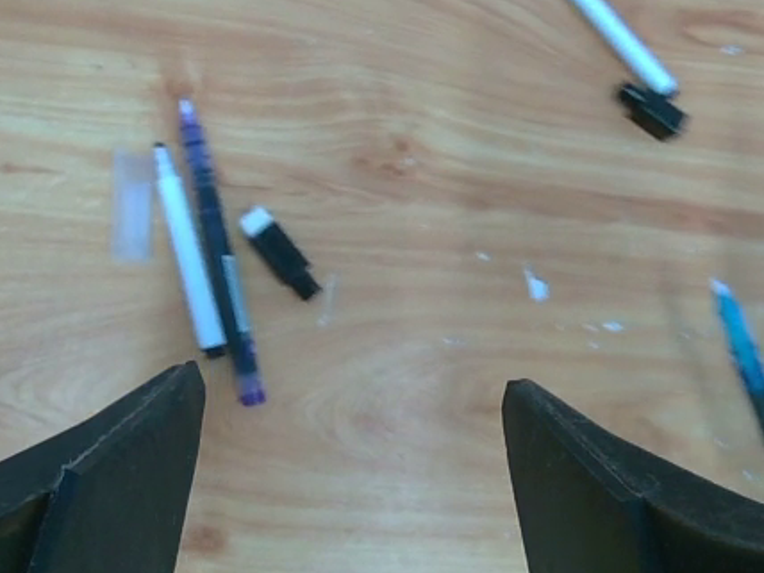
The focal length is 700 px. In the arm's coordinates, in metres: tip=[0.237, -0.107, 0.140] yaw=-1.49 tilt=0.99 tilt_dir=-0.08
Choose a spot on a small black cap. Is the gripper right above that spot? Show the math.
Small black cap: pixel (650, 109)
Spot straight below the gripper: (273, 382)
Gap right in the picture ≈ 0.164 m
Gap up in the picture ≈ 0.125 m
Picture right, in the arm's axes = (cos(yaw), sin(yaw)) = (cos(-1.49), sin(-1.49)) = (0.081, -0.997)
Picture up, in the arm's axes = (-sin(yaw), cos(yaw)) = (0.997, 0.081)
Move = gap right × picture right + gap up × picture up = 0.164 × (0.081, -0.997) + 0.125 × (0.997, 0.081) = (0.138, -0.153) m
Target = tip + move = (0.237, -0.107) + (0.138, -0.153) = (0.375, -0.260) m
Length of the move = √(0.138² + (-0.153)²) = 0.206 m
Lined up (within 0.02 m)? 0.206 ≥ 0.02, so no
